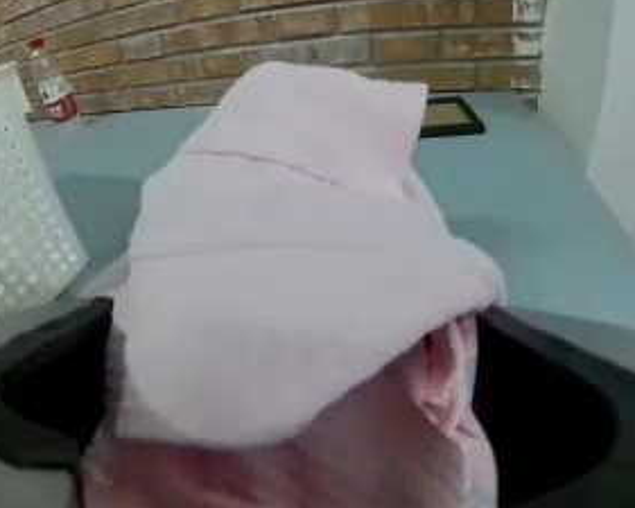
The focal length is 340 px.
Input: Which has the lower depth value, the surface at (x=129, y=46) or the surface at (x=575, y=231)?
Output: The surface at (x=575, y=231)
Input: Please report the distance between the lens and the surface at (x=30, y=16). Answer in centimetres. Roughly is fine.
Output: 53 cm
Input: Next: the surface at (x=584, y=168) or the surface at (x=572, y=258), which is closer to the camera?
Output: The surface at (x=572, y=258)
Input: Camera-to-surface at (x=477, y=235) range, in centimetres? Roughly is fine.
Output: 31 cm
